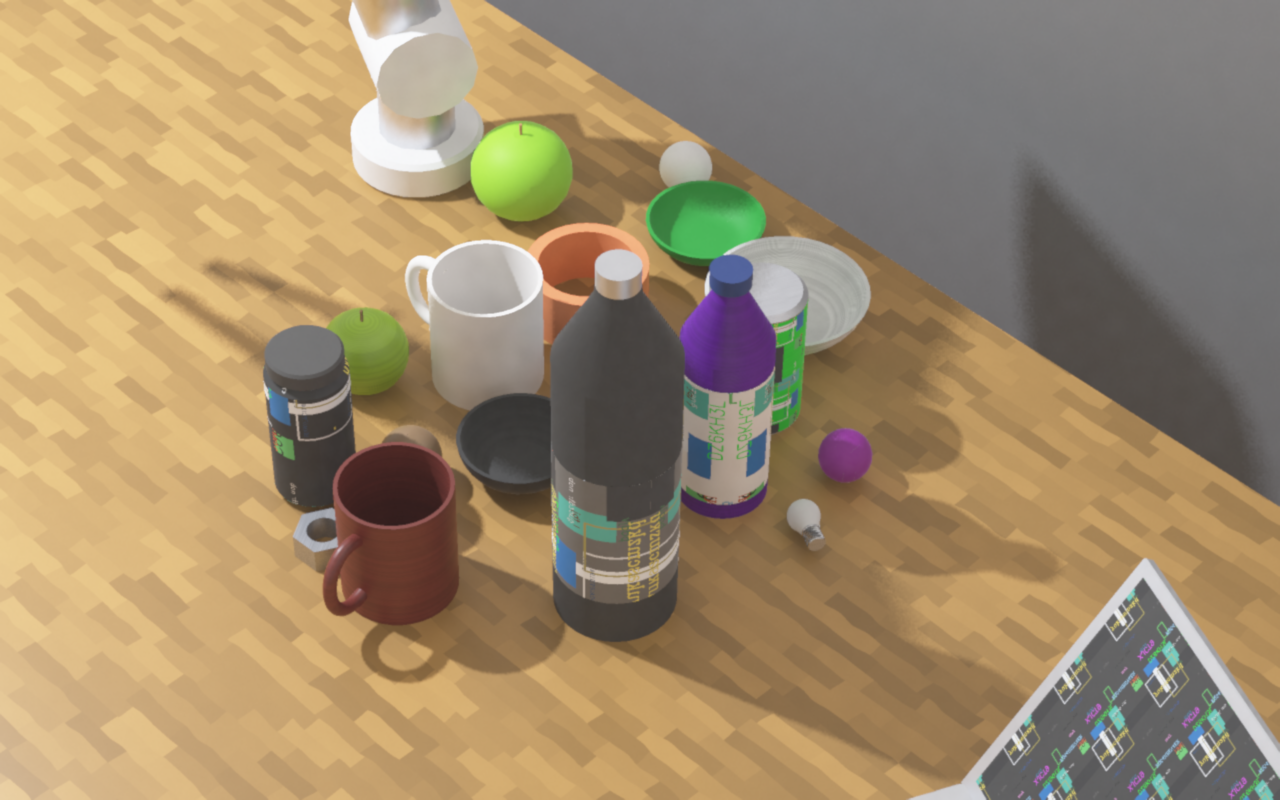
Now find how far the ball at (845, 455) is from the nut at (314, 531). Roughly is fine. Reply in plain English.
Straight-line distance, the nut at (314, 531) to the ball at (845, 455): 0.4 meters.

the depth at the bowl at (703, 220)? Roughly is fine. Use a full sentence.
The depth of the bowl at (703, 220) is 2.3 meters.

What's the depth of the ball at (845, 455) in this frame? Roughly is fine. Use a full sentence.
As far as I can tell, the ball at (845, 455) is 2.1 meters from the camera.

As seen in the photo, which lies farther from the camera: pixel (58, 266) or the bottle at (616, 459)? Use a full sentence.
Of the two, pixel (58, 266) and the bottle at (616, 459), the farther is pixel (58, 266).

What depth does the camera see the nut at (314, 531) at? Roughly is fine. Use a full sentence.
Measured from the camera, the nut at (314, 531) is 2.1 meters away.

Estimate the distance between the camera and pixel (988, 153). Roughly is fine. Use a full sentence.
Pixel (988, 153) sits 2.5 meters from the camera.

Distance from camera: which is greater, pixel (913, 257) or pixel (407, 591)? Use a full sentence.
Between pixel (913, 257) and pixel (407, 591), the one lying at greater depth is pixel (913, 257).

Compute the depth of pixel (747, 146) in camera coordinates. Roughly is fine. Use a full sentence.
Along the camera's viewing axis, pixel (747, 146) is 2.7 meters out.

